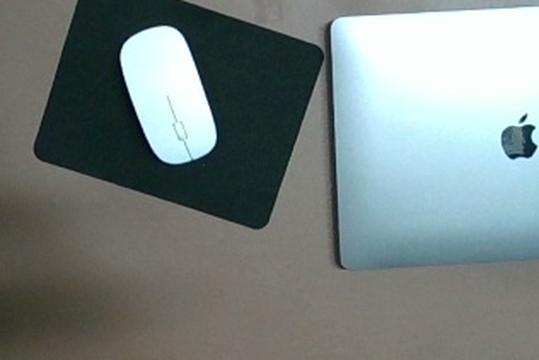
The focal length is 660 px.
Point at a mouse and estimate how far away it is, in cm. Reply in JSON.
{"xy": [161, 77], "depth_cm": 52.5}
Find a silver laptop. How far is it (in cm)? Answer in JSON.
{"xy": [502, 135], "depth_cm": 54.6}
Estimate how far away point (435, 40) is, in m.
0.537
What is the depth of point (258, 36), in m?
0.543
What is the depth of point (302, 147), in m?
0.554
